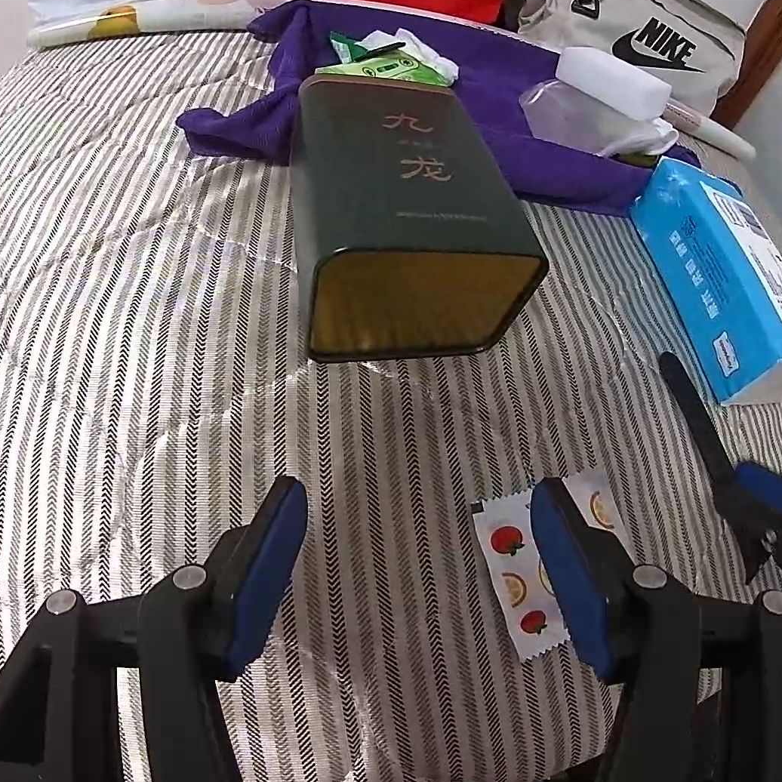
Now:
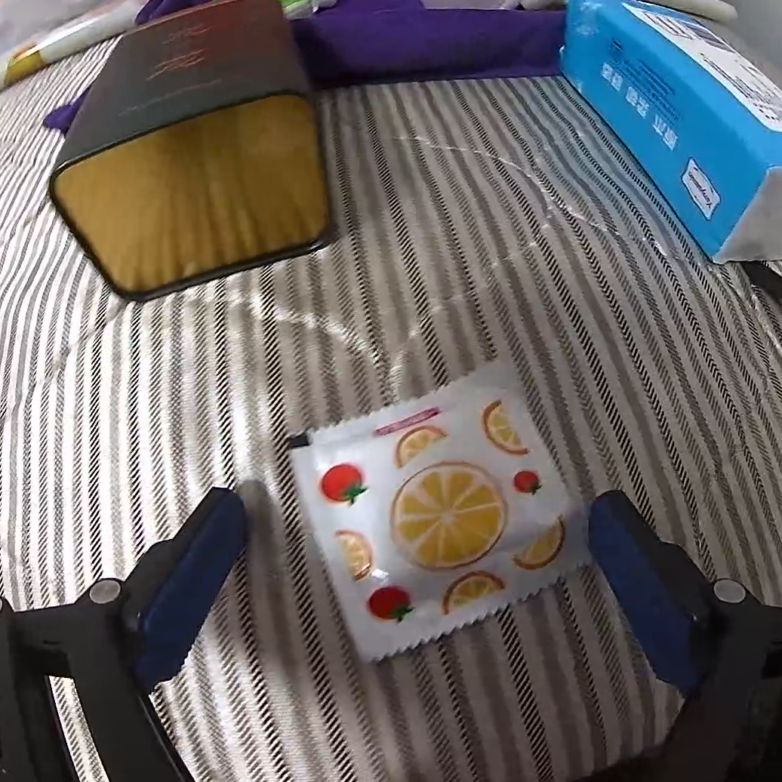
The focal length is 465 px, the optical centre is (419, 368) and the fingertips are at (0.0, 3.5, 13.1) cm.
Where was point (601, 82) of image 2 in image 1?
[666, 243]
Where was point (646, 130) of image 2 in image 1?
[694, 296]
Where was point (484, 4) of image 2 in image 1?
[588, 143]
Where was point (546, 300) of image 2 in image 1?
[623, 423]
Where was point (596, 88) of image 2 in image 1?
[659, 244]
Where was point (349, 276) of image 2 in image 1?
[501, 381]
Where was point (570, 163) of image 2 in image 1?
[636, 310]
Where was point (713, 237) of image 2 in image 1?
[726, 389]
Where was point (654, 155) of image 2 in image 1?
[695, 317]
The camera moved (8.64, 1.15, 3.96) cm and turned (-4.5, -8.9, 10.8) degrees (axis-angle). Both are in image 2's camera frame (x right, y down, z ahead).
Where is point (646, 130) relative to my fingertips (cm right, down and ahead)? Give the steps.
Match in image 1: (694, 296)
Lens distortion: too large to triangulate
Depth ≈ 16.8 cm
Right of the camera ≈ 10.0 cm
Down from the camera ≈ -10.5 cm
From the fingertips = (right, down, depth) - fingertips = (10.0, -10.5, 16.8) - (0.0, 3.5, 13.1) = (10.0, -14.0, 3.7) cm
Would the fingertips close on that exact spot? no
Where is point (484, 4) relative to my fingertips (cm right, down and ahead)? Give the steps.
Match in image 1: (588, 143)
Lens distortion: large, but it mostly cancels out here
Without the rotation = (588, 143) rotated by (4.5, 8.9, -10.8) degrees = (630, 40)
Parallax in x = 630 - 484 = 146 px
Pixels from centre = 630 - 419 = 211 px
Depth = (focal length × move right - pixels from centre × move ahead) / parallax = (465 × 8.64 - 211 × 3.96) / 146 = (4017.6 - 835.56) / 146 = 3182.04 / 146 = 21.8 cm
Right of the camera ≈ 4.0 cm
Down from the camera ≈ -22.2 cm
From the fingertips = (right, down, depth) - fingertips = (4.0, -22.2, 21.8) - (0.0, 3.5, 13.1) = (4.0, -25.7, 8.7) cm
Would the fingertips close on that exact spot? no
